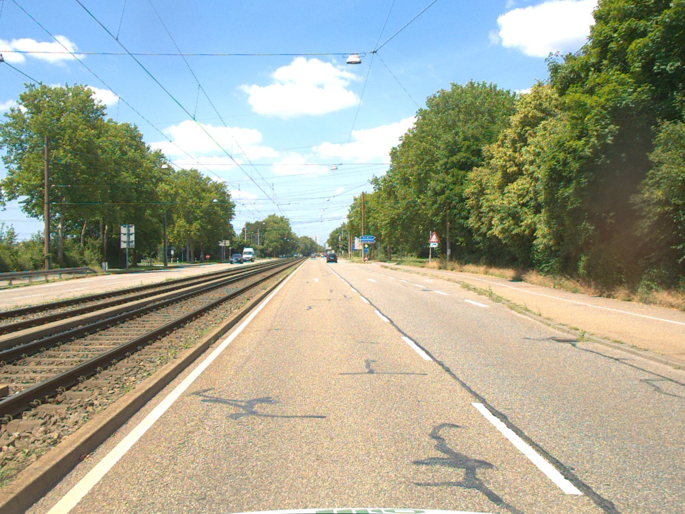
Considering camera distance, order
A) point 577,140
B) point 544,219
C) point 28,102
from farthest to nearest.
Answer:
point 28,102, point 544,219, point 577,140

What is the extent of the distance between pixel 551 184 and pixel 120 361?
2143 cm

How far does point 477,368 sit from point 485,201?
34369 mm

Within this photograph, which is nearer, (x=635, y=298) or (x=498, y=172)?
(x=635, y=298)

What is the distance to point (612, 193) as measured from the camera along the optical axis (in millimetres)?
26579

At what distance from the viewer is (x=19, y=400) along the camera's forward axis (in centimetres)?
768

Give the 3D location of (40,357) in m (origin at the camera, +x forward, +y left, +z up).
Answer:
(10.68, 4.68, -1.48)

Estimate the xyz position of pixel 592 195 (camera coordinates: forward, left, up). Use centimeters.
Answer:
(2271, -817, 194)

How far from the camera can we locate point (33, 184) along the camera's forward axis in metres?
61.0

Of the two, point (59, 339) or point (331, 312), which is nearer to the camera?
point (59, 339)

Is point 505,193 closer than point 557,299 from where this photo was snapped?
No

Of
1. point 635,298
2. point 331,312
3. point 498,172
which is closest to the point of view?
point 331,312

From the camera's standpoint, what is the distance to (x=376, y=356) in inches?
436

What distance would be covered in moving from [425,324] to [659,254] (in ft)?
27.6

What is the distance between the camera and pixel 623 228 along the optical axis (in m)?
25.8

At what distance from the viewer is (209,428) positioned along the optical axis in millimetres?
6447

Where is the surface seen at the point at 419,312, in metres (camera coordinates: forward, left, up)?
(19.82, -2.20, -1.50)

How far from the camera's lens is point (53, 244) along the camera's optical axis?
68.1 meters

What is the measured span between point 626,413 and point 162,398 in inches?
195

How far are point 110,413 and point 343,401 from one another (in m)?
2.42

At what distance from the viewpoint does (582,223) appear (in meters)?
25.8

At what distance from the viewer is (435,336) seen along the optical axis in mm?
13980

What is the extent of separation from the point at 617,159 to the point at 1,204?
57630 mm
